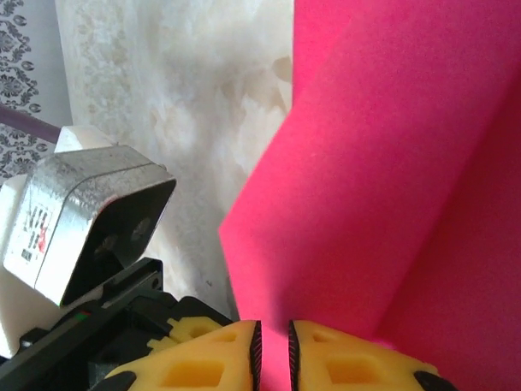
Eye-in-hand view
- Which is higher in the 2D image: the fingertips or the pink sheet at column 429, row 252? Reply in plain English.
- In the 2D image, the pink sheet at column 429, row 252 appears higher than the fingertips.
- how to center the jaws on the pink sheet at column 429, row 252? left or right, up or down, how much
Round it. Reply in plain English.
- 4 cm right and 3 cm up, roughly.
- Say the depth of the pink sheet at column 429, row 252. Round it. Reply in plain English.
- 8 cm.
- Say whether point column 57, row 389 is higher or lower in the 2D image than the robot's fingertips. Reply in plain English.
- Point column 57, row 389 is lower in the 2D image.
